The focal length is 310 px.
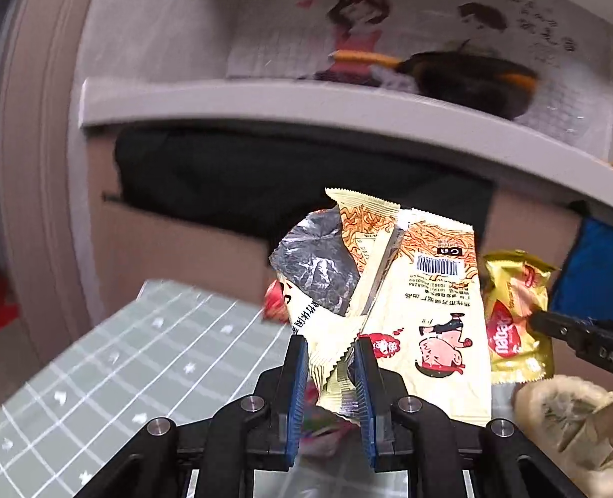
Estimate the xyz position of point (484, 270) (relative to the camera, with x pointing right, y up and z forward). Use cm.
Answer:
(13.7, -1.5, 21.0)

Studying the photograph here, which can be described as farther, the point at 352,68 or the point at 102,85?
the point at 352,68

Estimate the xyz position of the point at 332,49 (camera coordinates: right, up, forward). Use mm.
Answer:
(70, 645, 843)

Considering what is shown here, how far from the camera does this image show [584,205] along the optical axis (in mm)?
302

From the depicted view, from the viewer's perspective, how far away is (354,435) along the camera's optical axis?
275mm

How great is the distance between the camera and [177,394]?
29.7 centimetres

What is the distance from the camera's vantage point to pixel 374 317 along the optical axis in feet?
0.438

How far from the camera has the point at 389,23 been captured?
2.477 ft

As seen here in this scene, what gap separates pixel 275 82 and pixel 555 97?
2.951 ft

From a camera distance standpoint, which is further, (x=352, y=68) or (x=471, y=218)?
(x=352, y=68)

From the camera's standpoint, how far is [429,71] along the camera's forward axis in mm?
503

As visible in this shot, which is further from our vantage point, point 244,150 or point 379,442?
point 244,150

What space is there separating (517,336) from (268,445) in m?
0.217

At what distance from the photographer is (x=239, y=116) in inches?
15.79

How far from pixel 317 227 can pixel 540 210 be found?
342 mm

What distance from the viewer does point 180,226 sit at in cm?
52.1

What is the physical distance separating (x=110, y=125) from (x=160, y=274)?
333 millimetres

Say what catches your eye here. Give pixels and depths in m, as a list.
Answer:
- pan (473, 76): 0.452 m
- green checked cloth (127, 375): 0.301 m
- torn cream noodle wrapper (408, 297): 0.140 m
- grey shelf (328, 110): 0.360 m
